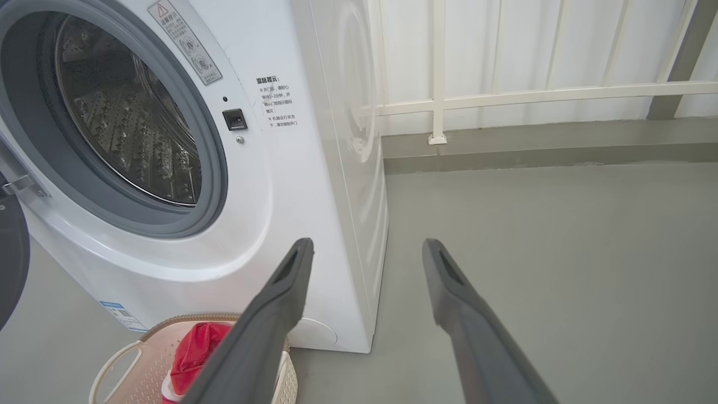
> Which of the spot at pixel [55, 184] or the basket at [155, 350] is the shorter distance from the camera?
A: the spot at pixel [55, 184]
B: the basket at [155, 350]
A: the spot at pixel [55, 184]
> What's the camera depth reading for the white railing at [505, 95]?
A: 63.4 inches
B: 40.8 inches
B: 40.8 inches
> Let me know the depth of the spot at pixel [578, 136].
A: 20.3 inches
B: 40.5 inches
B: 40.5 inches
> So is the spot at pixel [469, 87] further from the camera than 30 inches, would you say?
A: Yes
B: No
A: Yes
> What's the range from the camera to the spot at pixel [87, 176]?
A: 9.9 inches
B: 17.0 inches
B: 17.0 inches
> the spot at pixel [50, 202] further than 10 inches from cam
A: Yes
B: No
A: Yes
